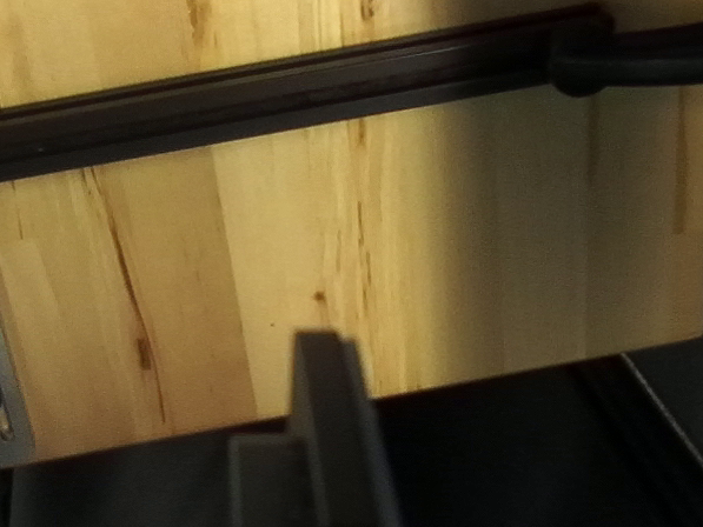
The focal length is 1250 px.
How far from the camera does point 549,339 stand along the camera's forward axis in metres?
0.527

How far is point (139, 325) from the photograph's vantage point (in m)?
0.488

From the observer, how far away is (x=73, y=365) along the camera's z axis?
0.491 meters

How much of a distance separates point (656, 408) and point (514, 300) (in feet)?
1.002

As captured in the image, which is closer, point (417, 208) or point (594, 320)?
point (417, 208)

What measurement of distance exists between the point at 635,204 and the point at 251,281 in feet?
0.498

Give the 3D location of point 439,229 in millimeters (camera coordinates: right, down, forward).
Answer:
(33, -12, 495)

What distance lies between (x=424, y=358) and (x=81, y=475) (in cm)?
31.7

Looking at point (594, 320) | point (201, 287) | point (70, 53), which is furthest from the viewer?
point (594, 320)

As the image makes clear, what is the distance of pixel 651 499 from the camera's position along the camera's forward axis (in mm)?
756

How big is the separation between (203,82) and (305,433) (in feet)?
1.110

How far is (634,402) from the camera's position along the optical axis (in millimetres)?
795

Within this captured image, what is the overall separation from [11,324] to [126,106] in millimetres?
100

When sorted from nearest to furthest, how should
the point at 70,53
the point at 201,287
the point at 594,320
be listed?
the point at 70,53, the point at 201,287, the point at 594,320

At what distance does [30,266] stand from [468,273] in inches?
6.76

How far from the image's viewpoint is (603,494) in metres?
0.764

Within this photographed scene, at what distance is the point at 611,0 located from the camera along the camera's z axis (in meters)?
0.471

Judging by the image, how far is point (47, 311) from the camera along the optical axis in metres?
0.478

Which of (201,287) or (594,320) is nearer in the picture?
(201,287)

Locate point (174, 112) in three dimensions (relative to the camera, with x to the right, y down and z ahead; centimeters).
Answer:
(-6.4, -5.4, 45.0)

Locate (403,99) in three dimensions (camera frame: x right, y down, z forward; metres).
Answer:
(0.017, -0.058, 0.463)

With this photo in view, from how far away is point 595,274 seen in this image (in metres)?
0.519
